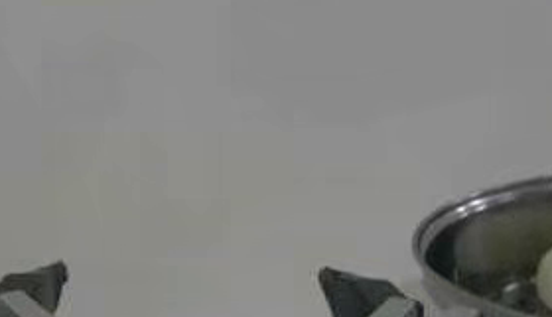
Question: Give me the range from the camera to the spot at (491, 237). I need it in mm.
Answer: 489 millimeters

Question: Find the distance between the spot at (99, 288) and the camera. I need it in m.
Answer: 0.689 meters

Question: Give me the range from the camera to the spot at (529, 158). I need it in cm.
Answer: 70.8 centimeters

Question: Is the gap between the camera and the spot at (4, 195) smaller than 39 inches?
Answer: yes

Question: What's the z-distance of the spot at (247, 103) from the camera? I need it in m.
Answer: 0.668 meters

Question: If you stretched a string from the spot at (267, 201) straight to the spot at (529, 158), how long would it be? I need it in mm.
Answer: 269 millimeters

